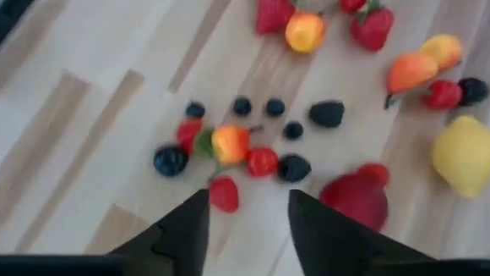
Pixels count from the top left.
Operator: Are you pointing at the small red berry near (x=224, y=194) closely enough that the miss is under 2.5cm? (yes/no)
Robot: No
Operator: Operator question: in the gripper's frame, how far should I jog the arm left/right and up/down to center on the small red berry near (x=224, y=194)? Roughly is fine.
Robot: 1cm left and 4cm down
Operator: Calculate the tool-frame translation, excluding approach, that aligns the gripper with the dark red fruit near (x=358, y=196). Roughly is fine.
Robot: 8cm right and 4cm down
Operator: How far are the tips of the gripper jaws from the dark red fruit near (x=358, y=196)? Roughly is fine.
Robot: 11cm
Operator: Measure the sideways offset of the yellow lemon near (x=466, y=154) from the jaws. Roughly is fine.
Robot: 17cm right
